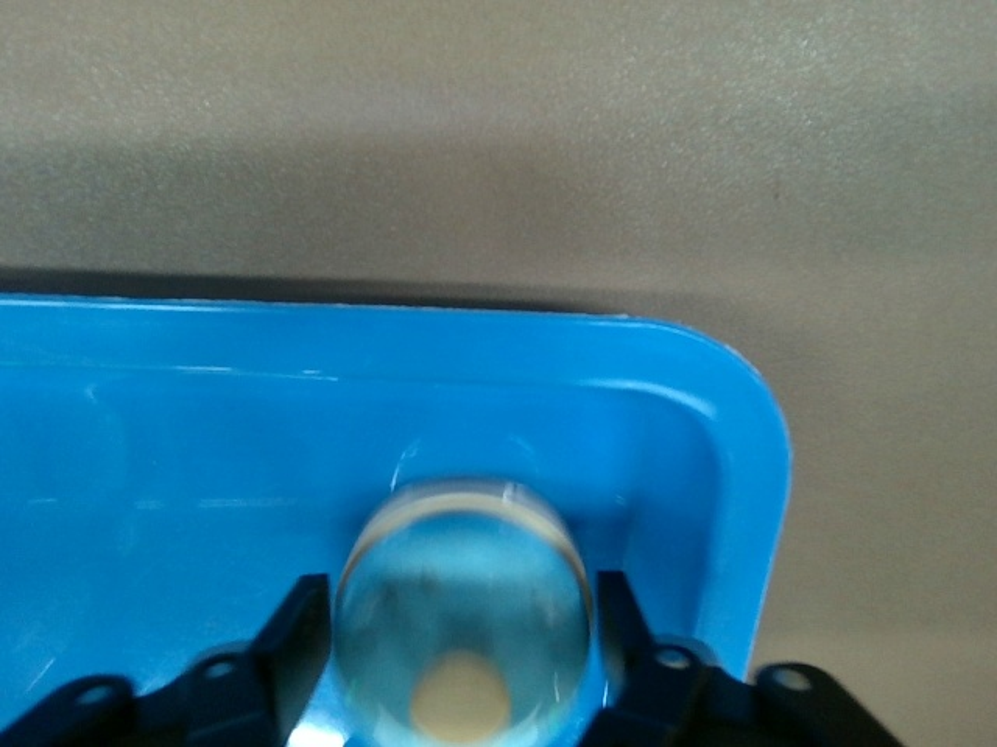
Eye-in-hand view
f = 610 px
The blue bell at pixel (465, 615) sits 4.8 inches from the camera.
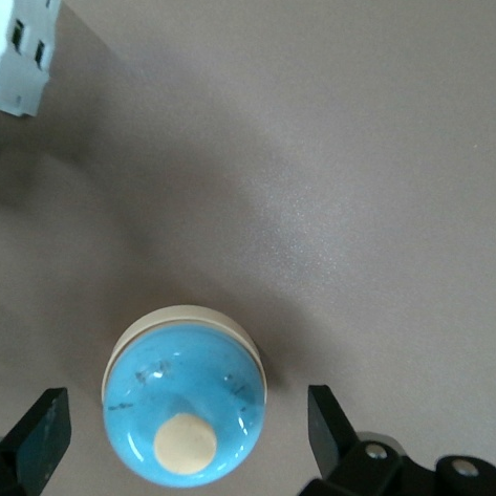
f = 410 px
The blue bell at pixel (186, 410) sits 5.0 inches from the camera.
